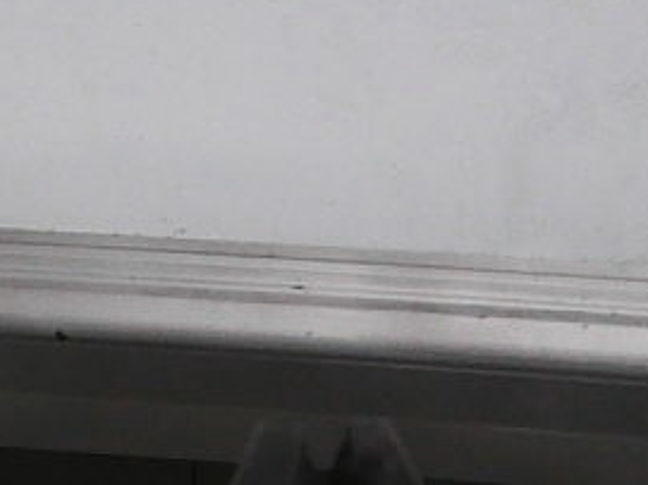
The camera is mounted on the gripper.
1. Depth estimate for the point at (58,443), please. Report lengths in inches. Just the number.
8.9
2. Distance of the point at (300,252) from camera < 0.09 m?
no
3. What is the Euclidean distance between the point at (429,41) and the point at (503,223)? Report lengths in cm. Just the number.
3.7
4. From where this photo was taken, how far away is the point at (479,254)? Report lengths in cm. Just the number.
22.1
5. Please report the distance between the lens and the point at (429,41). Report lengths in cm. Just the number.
22.4
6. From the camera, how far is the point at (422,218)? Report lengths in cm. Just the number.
22.2
